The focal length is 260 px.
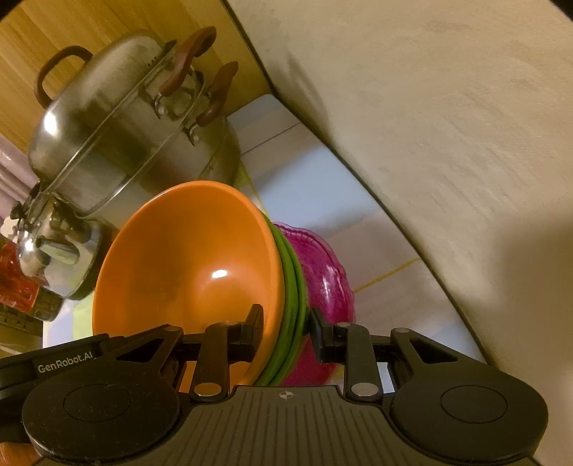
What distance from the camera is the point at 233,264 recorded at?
0.623ft

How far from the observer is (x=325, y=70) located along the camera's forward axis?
0.232m

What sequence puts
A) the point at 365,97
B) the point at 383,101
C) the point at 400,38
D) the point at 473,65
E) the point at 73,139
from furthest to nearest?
the point at 73,139 → the point at 365,97 → the point at 383,101 → the point at 400,38 → the point at 473,65

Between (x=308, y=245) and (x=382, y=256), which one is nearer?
(x=308, y=245)

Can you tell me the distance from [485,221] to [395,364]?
0.118 metres

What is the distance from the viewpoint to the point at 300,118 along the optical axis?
0.450 meters

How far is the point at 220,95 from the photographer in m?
0.261

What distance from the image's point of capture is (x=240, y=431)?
4.4cm

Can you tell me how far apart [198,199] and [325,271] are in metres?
0.129

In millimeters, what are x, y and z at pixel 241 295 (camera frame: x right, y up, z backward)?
(-29, -37, -187)

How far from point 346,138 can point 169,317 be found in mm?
277

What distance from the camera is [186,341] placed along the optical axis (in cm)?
8.8

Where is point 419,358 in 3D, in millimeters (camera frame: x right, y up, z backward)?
(40, -34, -66)

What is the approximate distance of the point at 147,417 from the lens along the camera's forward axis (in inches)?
1.67

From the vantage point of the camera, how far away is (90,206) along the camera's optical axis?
0.296 metres

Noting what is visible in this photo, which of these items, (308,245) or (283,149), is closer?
(308,245)

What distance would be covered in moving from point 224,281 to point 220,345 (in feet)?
0.387

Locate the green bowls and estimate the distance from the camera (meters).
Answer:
(295, 286), 0.127 meters

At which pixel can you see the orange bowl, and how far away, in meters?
[186,265], 0.196 meters
